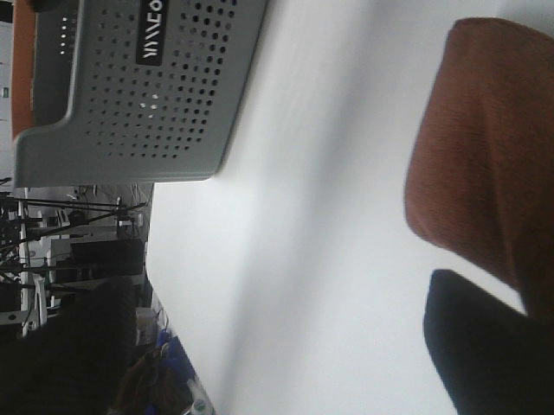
Hey, which is nearer the camera, the spot at pixel (86, 275) or the spot at pixel (385, 273)?
Answer:
spot at pixel (385, 273)
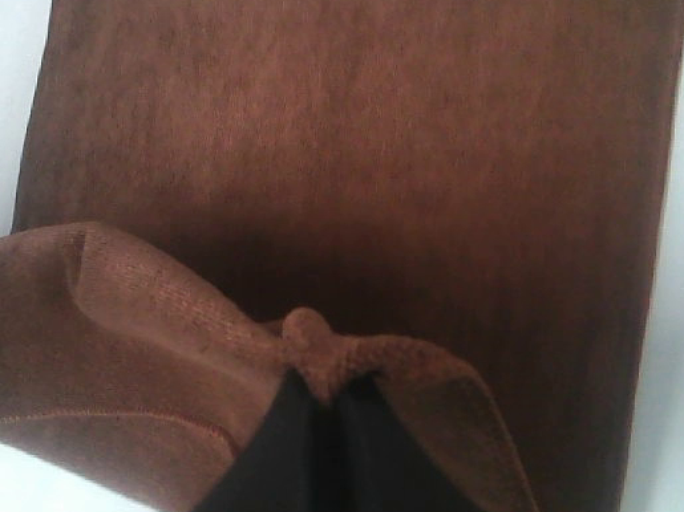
Hey, which is nearer the camera, the spot at pixel (267, 447) or the spot at pixel (453, 275)?
Answer:
spot at pixel (267, 447)
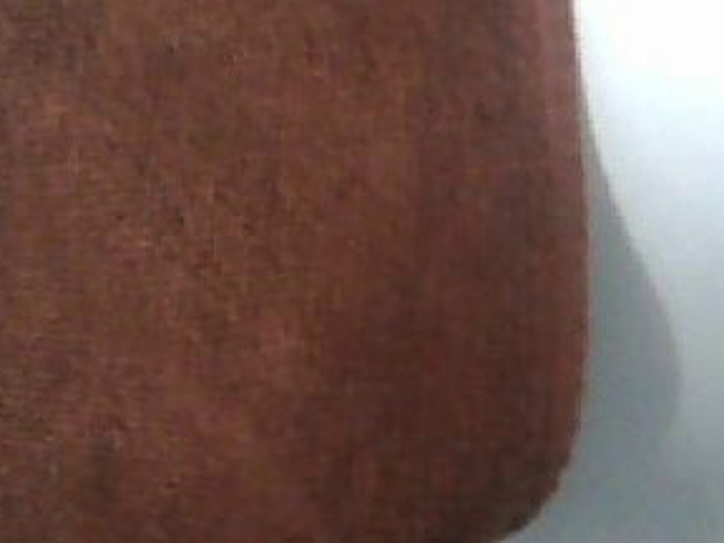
Hey, which is nearer the camera, the spot at pixel (363, 36) or the spot at pixel (99, 147)?
Answer:
spot at pixel (363, 36)
